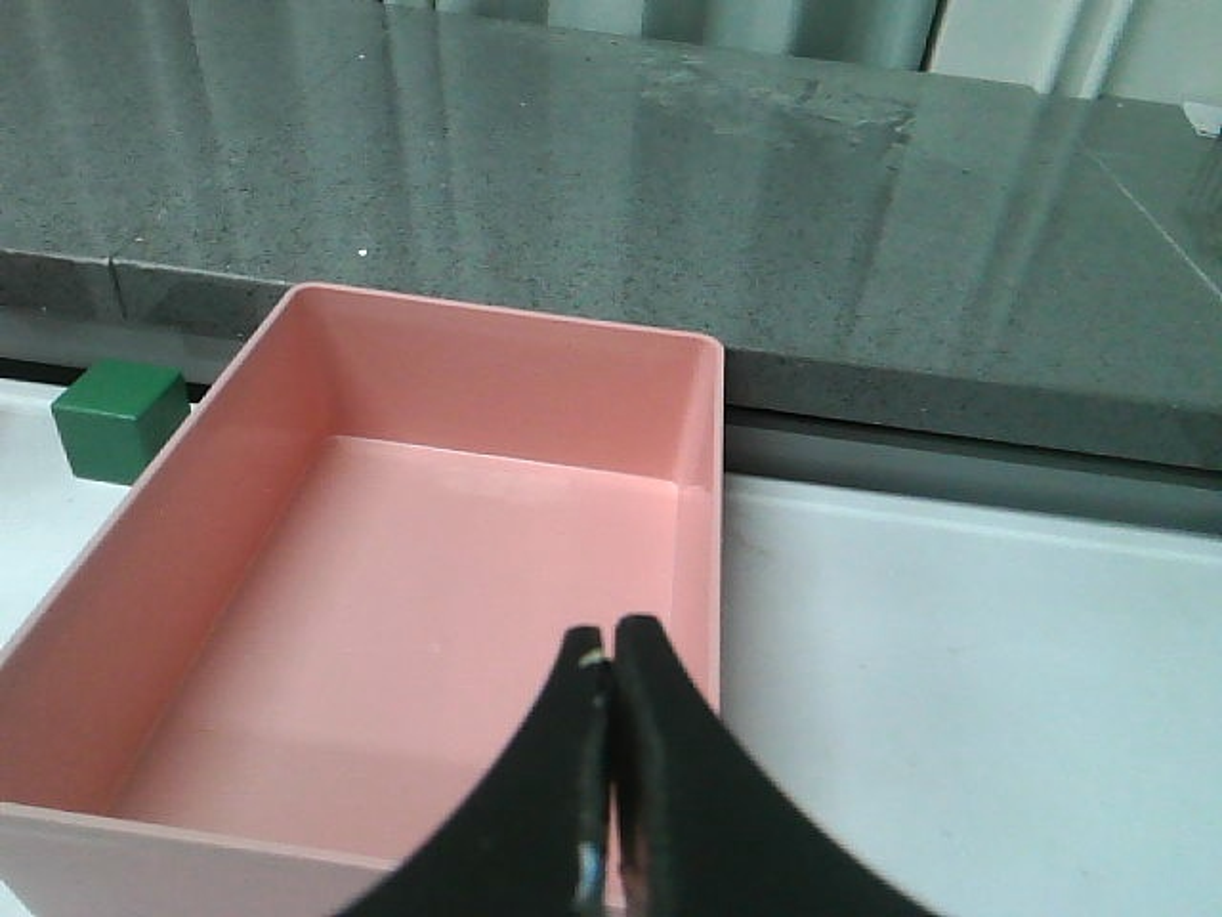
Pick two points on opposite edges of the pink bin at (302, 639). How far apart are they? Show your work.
Actual size ≈ 24.1 cm
Opposite edges: (46, 600), (716, 600)
Size in the image = 716 − 46 = 670 px
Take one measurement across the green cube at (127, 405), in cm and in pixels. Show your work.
Actual size ≈ 7.0 cm
Opposite edges: (71, 463), (164, 369)
Size in the image = √((164 − 71)² + (463 − 369)²) = 132 px
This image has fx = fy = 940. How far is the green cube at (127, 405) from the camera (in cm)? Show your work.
Depth = focal length × actual size / size in the image = 940 × 7.0 / 132 = 49.8 cm
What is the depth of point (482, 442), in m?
0.563
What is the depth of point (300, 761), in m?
0.395
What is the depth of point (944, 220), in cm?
70.7
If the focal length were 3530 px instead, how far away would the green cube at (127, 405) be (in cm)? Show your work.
Depth = focal length × actual size / size in the image = 3530 × 7.0 / 132 = 187.2 cm
